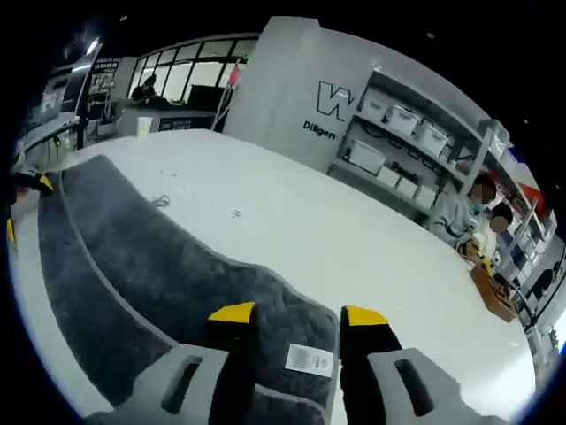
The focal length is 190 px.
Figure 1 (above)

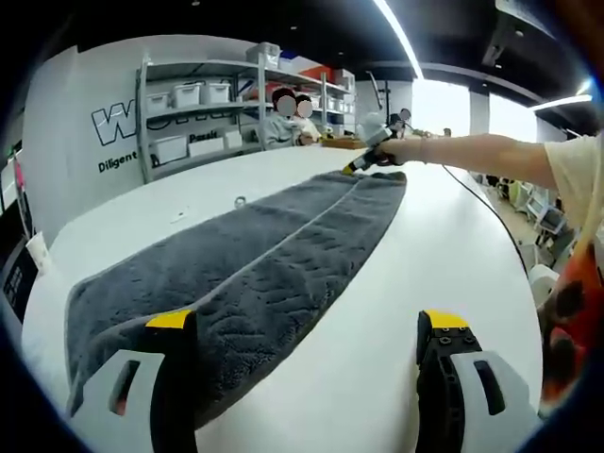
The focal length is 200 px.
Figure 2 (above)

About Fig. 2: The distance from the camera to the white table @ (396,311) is 0.15 metres.
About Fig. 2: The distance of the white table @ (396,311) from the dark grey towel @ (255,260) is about 0.15 metres.
